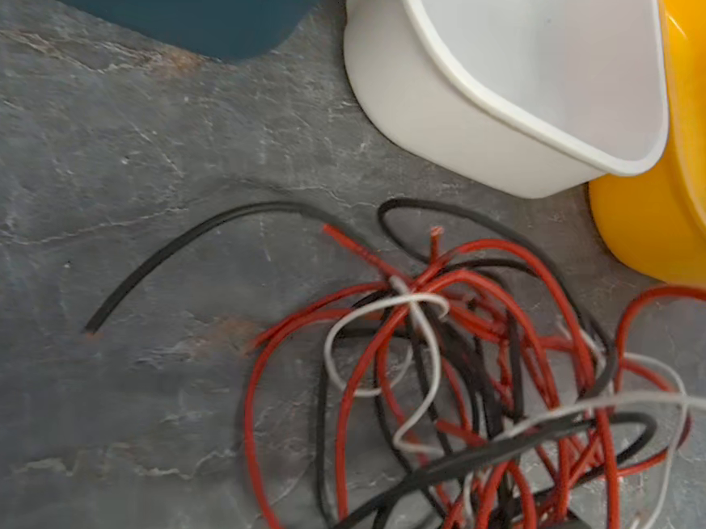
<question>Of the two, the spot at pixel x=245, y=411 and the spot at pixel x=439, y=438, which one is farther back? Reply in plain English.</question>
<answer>the spot at pixel x=439, y=438</answer>
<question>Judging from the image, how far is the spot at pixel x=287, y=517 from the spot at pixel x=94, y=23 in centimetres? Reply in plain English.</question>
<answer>~17.8 centimeters</answer>
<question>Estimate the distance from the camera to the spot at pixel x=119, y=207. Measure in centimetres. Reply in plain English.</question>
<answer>It's about 19.3 centimeters away.</answer>
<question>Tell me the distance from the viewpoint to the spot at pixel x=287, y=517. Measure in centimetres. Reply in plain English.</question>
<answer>Roughly 19.2 centimeters.</answer>
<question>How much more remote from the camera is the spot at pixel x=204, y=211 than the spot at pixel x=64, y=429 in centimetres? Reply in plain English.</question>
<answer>Roughly 3.9 centimeters farther from the camera.</answer>
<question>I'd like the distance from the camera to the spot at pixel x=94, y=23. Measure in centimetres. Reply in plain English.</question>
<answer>About 20.7 centimeters.</answer>
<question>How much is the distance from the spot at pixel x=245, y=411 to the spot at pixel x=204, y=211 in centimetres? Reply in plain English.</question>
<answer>About 7.0 centimeters.</answer>
